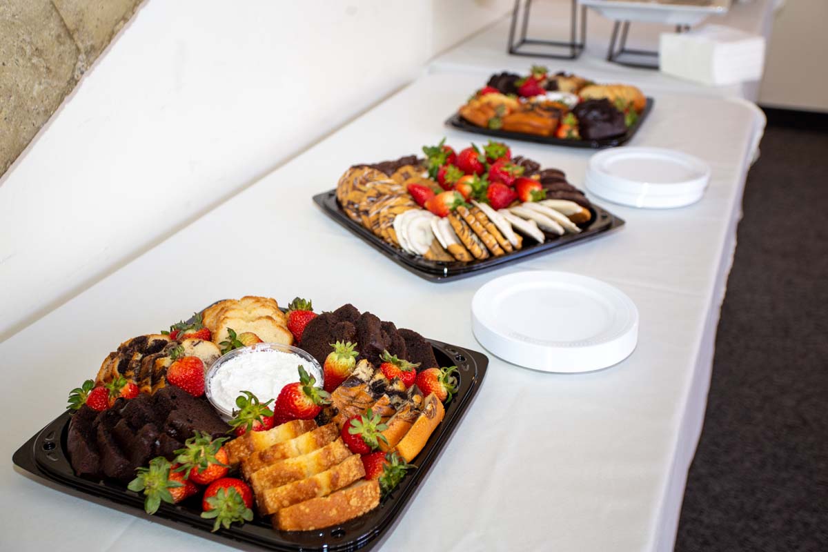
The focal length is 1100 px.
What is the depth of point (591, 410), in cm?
117.9
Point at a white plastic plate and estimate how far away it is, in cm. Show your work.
Location: (554, 322)
Opposite edges: (471, 312), (637, 330)
Apparent size = √((637 − 471)² + (330 − 312)²) = 167 px
Physical size ≈ 19.2 cm
Distance = focal length × physical size ÷ apparent size = 1100 × 19.2 ÷ 167 = 126.5 cm
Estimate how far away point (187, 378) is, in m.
1.10
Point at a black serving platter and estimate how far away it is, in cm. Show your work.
Location: (472, 266)
Opposite edges: (313, 199), (618, 227)
Apparent size = √((618 − 313)² + (227 − 199)²) = 306 px
Physical size ≈ 39.8 cm
Distance = focal length × physical size ÷ apparent size = 1100 × 39.8 ÷ 306 = 143.1 cm
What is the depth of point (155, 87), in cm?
150.7
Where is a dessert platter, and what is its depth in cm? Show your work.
Location: (463, 208)
Opposite edges: (314, 199), (622, 221)
Apparent size = √((622 − 314)² + (221 − 199)²) = 309 px
Physical size ≈ 41.8 cm
Distance = focal length × physical size ÷ apparent size = 1100 × 41.8 ÷ 309 = 148.8 cm
